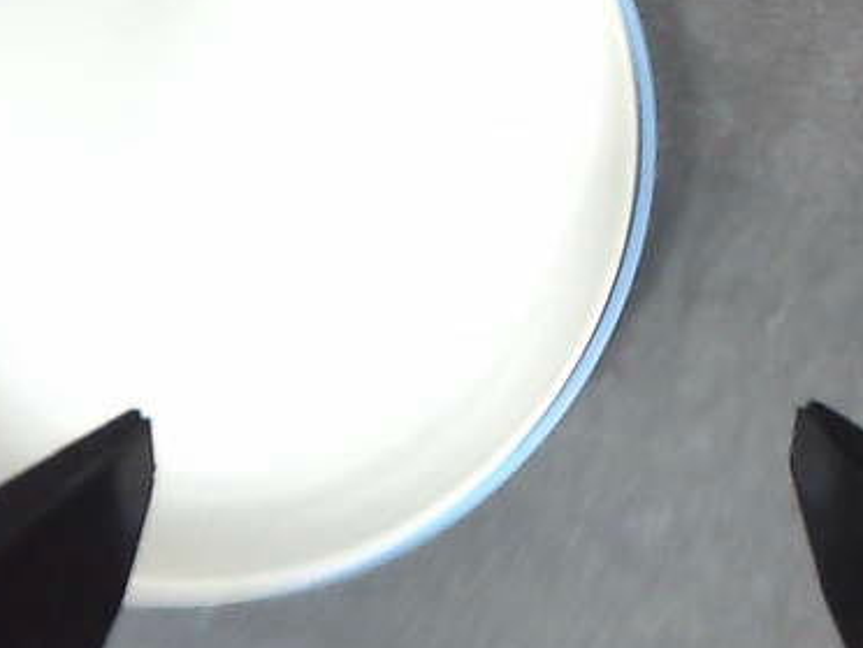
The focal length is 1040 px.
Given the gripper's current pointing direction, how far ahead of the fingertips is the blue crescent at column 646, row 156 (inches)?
4.7 in.
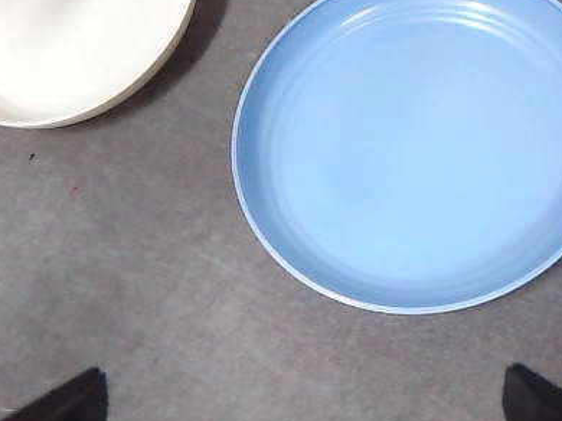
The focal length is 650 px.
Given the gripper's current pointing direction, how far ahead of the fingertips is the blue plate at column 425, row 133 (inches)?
9.8 in.
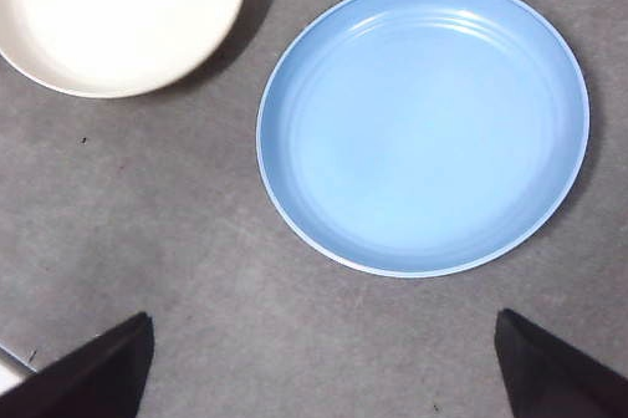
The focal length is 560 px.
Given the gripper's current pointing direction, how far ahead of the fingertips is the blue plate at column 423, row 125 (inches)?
9.8 in.
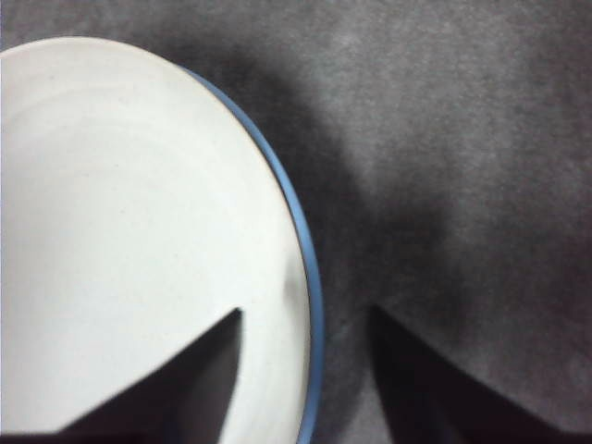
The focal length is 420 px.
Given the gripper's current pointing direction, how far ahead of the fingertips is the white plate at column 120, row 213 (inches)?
2.3 in.
